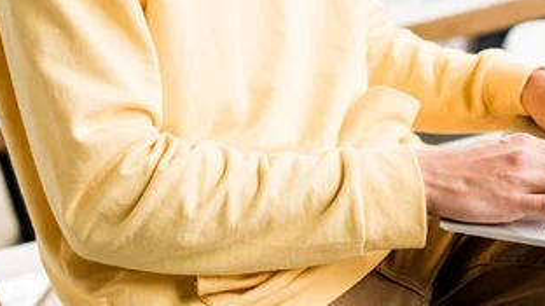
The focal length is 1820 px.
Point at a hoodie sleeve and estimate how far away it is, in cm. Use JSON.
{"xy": [446, 79], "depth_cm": 188.6}
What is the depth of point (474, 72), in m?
1.875
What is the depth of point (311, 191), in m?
1.500
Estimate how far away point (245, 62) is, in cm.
162.3
